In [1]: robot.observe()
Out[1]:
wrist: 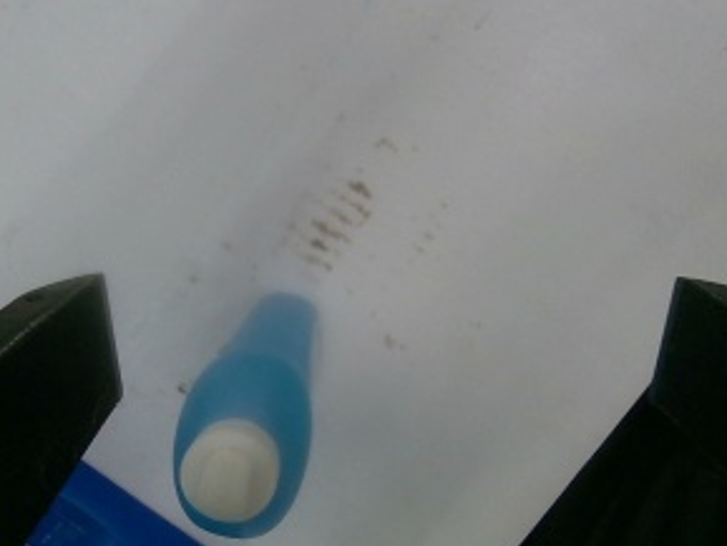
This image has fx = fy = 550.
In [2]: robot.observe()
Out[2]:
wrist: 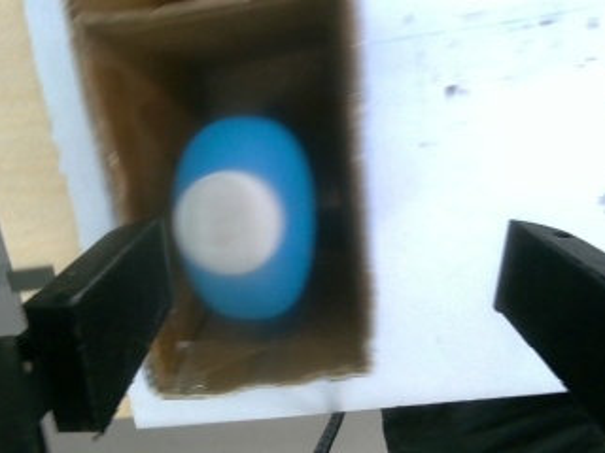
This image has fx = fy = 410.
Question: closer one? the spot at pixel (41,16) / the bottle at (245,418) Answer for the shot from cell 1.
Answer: the bottle at (245,418)

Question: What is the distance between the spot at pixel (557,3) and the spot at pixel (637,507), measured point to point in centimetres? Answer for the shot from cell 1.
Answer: 41.2 centimeters

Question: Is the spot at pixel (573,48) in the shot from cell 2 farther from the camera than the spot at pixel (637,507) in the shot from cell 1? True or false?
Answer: false

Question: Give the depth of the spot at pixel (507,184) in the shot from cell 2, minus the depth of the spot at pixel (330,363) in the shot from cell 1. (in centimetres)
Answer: -5.8 centimeters

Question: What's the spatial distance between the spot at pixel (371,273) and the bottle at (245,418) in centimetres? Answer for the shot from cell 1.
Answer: 18.7 centimeters

